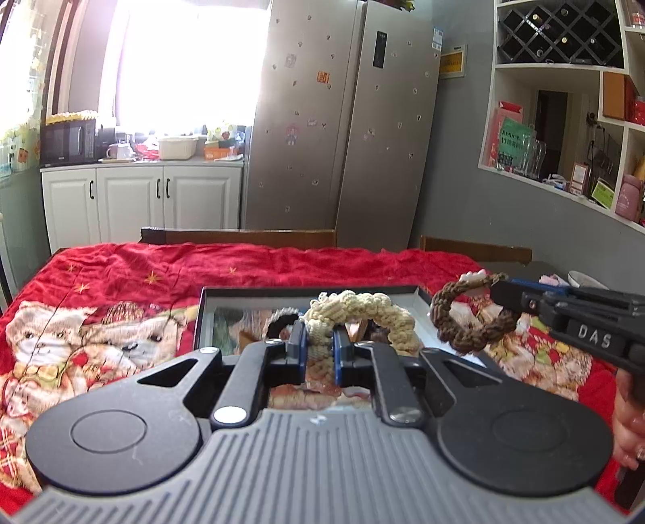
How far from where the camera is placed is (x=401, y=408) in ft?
0.20

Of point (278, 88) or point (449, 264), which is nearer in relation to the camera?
point (449, 264)

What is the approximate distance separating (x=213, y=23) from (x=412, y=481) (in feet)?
7.70

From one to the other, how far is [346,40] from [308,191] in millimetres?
770

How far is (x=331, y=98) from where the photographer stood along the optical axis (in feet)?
4.06

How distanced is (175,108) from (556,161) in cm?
225.9

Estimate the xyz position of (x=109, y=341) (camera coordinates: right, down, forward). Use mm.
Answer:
(-251, 102, 285)

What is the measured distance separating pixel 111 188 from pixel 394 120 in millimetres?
1614

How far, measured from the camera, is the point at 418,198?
1.58 meters

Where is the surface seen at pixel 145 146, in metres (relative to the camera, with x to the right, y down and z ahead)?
(-1.094, -0.694, 1.574)

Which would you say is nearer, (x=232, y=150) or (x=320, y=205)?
(x=320, y=205)

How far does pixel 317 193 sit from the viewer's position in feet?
4.64

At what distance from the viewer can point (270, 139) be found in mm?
1251

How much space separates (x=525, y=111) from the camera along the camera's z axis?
108.2cm

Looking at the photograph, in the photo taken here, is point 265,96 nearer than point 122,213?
Yes

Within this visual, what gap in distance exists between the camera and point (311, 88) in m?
1.20

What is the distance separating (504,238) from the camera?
1106 millimetres

